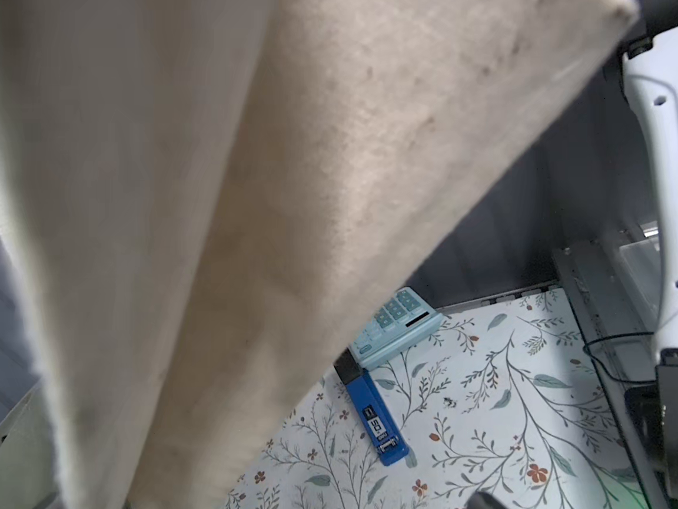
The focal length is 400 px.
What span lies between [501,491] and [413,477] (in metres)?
0.082

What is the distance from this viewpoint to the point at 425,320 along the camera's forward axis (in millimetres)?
553

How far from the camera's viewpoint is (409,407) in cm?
49.0

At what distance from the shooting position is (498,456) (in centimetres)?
40.8

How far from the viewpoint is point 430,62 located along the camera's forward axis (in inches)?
4.38

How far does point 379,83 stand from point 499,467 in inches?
15.57

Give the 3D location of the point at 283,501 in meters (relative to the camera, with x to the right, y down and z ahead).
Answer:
(-0.068, 0.281, 0.456)

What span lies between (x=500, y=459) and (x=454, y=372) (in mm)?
112

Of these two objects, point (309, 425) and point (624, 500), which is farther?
point (309, 425)

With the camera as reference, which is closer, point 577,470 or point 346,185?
point 346,185

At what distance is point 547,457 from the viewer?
391 mm

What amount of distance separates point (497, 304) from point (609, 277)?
4.57 inches

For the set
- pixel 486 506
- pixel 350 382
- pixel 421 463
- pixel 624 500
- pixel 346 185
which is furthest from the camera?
pixel 350 382

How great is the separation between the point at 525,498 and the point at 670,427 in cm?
19.1

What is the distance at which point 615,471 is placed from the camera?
364 mm

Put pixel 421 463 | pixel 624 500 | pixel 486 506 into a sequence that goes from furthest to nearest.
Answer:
pixel 421 463 > pixel 624 500 > pixel 486 506

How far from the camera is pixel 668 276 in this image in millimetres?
250

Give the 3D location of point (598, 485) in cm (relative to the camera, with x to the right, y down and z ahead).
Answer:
(21.1, 18.2, 36.1)

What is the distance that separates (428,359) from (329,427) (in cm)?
15.4

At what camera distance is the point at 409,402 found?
0.496 meters

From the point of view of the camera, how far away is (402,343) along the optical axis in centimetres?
55.1

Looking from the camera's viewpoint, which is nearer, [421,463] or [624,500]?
[624,500]

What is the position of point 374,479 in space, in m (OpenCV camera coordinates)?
(0.036, 0.234, 0.435)
